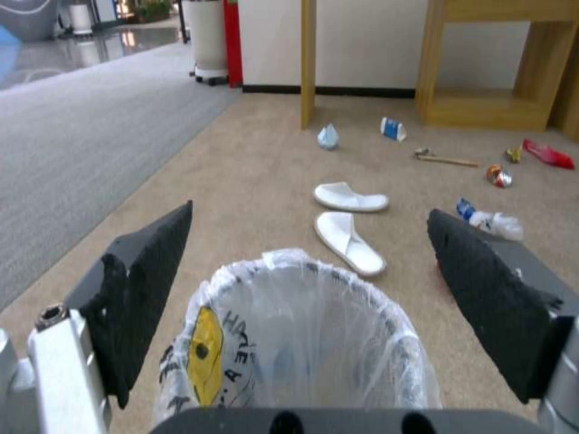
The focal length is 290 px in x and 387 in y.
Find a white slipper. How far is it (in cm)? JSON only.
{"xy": [335, 226], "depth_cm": 84.9}
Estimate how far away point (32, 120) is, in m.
1.844
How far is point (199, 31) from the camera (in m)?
2.225
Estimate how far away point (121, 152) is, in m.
1.413
